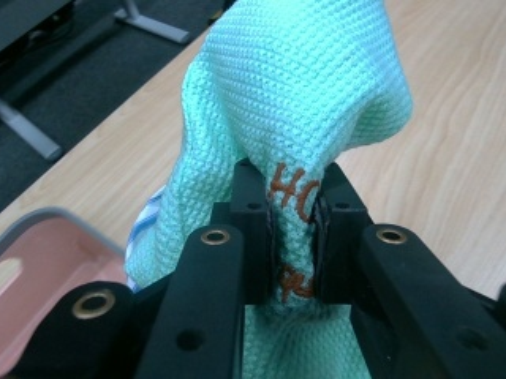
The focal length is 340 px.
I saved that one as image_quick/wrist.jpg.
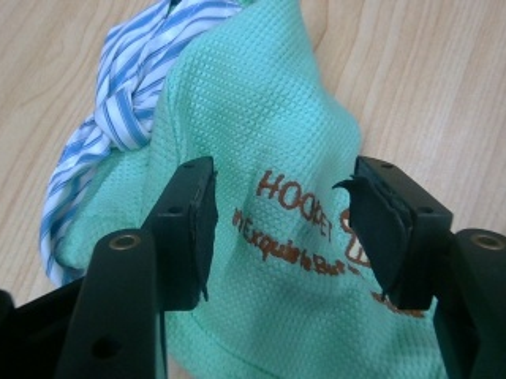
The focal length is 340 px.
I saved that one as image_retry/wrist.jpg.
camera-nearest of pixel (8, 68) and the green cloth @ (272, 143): The green cloth @ (272, 143).
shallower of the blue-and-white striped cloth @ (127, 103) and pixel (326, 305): Pixel (326, 305).
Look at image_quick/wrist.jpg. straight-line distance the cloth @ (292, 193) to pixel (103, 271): 307 millimeters.
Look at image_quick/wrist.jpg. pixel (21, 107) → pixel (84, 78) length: 291 millimeters.
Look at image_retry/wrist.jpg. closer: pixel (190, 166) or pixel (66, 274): Pixel (190, 166).
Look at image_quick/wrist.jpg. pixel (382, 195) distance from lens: 333 millimeters.
